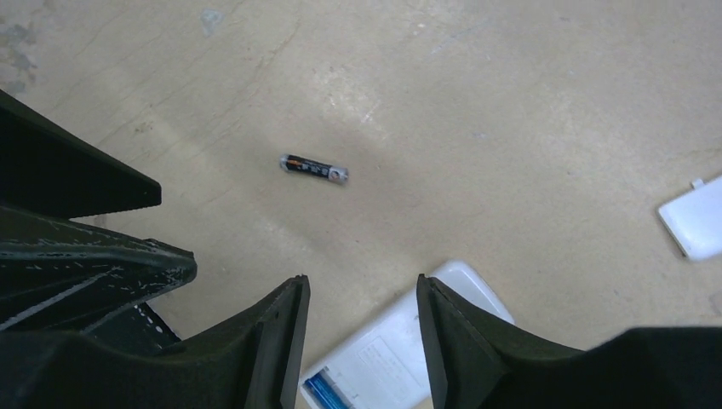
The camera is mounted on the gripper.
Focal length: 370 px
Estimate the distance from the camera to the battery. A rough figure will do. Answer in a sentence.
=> Its depth is about 0.23 m.
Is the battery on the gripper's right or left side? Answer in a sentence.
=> It's left for the battery.
